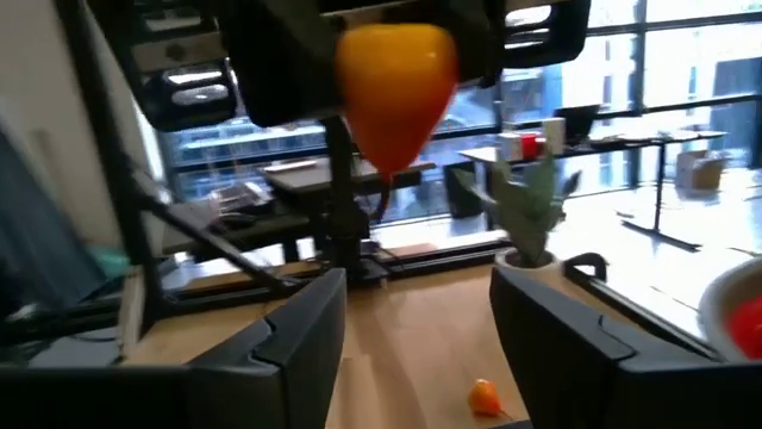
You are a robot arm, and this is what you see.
Input: fingers to the fruit at (393, 72) how far
Tell me briefly.
Output: Estimated at 5.7cm.
